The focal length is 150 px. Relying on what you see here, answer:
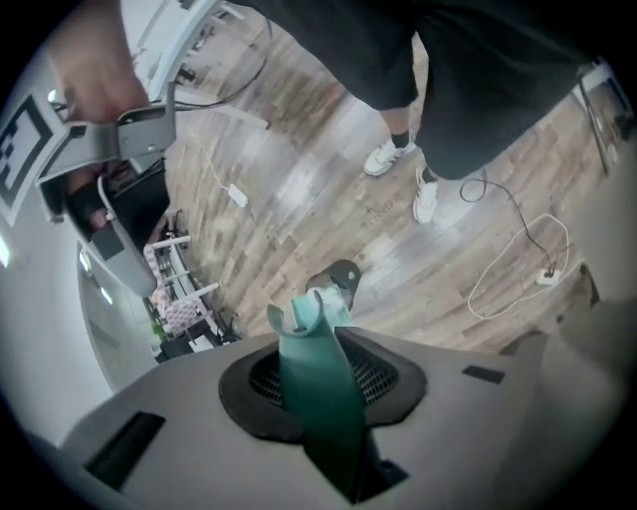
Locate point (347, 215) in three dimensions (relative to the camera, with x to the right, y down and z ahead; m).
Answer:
(0.155, -0.218, 0.795)

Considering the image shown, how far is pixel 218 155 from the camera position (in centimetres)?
116.3

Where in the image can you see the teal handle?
(320, 383)

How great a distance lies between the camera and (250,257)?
1.267m

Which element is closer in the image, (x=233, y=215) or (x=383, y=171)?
(x=383, y=171)

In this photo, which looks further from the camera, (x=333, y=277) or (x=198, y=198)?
(x=198, y=198)

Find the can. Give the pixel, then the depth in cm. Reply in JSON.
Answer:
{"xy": [340, 278], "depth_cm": 66.4}

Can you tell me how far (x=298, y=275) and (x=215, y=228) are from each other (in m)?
1.147

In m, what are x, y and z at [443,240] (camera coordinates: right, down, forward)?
(0.604, -0.074, 0.609)

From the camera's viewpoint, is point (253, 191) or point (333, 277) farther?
point (253, 191)

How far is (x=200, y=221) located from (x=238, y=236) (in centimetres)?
88.7

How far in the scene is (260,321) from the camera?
1.503 meters

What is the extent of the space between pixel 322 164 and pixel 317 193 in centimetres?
16.9

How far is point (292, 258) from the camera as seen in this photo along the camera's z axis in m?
1.047

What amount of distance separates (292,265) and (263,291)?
0.481 m

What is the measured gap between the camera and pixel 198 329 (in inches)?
60.57

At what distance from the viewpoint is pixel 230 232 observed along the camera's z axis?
52.07 inches

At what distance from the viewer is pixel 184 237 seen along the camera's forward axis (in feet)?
5.984

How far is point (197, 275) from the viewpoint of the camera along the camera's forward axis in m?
2.102
